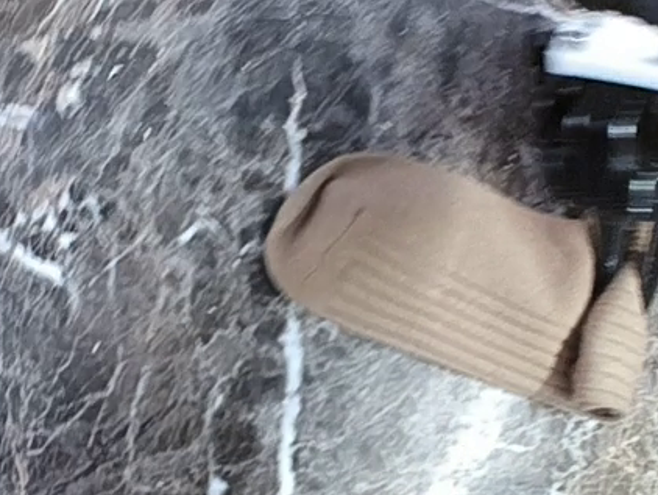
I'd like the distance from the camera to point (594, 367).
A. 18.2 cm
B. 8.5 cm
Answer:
A.
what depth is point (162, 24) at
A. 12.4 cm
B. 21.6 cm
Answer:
B.
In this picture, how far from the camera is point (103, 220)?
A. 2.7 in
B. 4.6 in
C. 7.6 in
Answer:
C.
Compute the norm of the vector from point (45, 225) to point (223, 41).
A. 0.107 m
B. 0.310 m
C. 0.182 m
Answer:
A.
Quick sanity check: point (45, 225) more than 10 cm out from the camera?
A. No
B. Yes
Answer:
B.
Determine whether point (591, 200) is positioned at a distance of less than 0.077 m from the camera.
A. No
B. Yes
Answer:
A.
